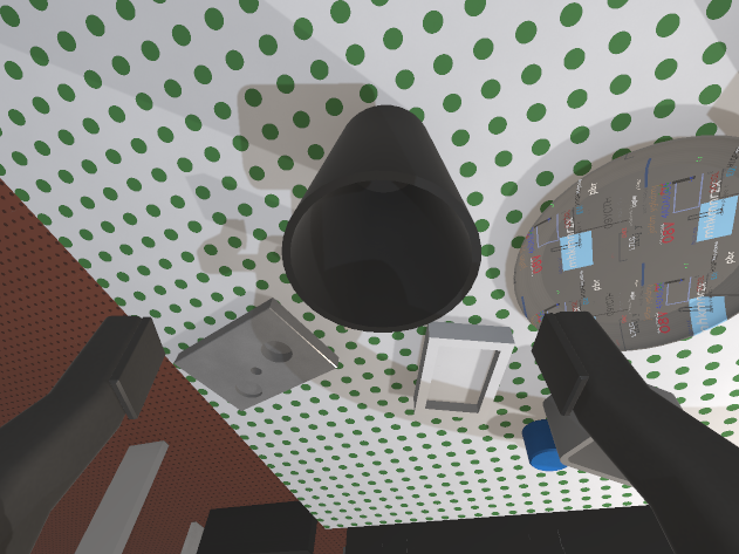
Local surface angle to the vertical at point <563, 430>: 0 degrees
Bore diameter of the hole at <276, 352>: 1 inch
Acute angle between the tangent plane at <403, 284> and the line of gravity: 6 degrees
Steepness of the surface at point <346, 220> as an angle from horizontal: 84 degrees
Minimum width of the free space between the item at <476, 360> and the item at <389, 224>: 4 inches
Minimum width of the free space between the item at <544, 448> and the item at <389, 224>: 9 inches
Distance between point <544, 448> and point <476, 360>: 4 inches
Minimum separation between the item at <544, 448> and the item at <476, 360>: 2 inches
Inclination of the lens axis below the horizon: 52 degrees
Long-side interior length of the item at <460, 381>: 3 inches
